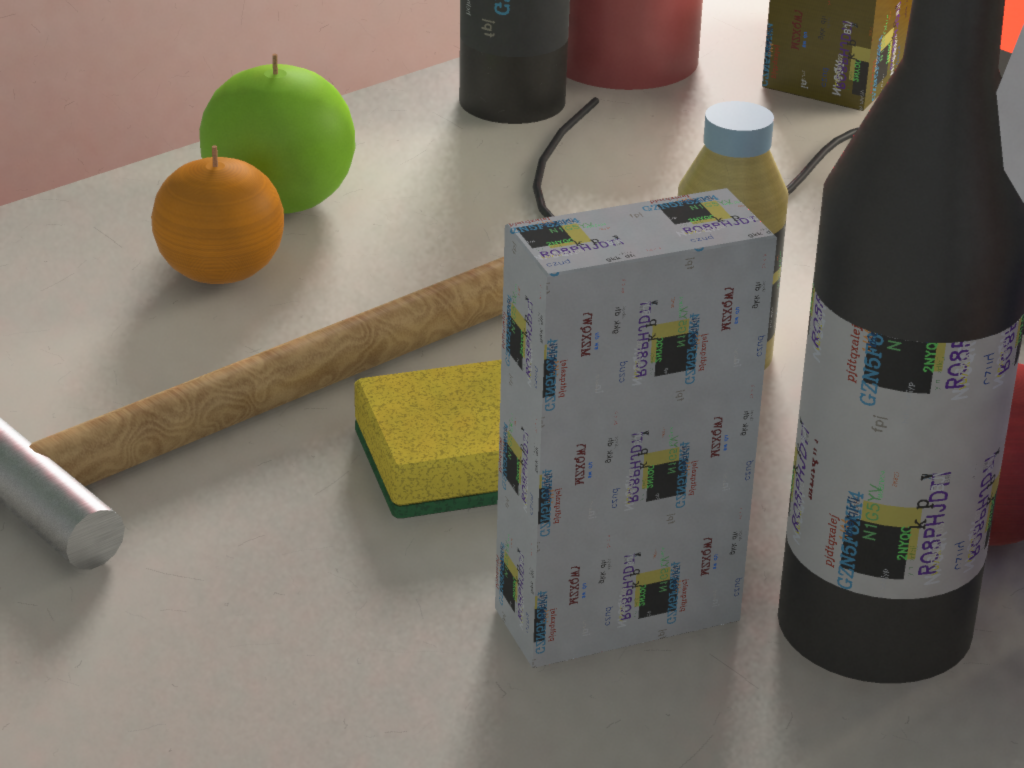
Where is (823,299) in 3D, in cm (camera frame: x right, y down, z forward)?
(11.0, -3.0, 81.6)

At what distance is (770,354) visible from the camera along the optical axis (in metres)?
1.066

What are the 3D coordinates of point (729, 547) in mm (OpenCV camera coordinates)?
(83, 62, 882)

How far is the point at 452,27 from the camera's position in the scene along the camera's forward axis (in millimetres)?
1632

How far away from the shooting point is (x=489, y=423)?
0.973 metres

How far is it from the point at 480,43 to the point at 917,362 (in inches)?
20.41

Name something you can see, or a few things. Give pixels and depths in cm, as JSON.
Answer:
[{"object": "box", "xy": [629, 421], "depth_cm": 83.2}]

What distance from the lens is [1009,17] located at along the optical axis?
3139 millimetres

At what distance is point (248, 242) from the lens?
1.090 metres

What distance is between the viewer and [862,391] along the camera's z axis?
81.4 centimetres

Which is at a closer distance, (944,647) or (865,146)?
(865,146)

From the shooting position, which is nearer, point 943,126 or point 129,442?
point 943,126

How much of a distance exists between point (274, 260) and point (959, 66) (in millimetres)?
463

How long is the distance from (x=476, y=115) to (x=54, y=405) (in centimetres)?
35.5

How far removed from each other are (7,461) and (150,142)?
0.586 m

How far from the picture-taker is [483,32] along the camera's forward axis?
49.45 inches

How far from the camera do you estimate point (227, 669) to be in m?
0.872

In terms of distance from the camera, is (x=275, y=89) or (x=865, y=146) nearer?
(x=865, y=146)
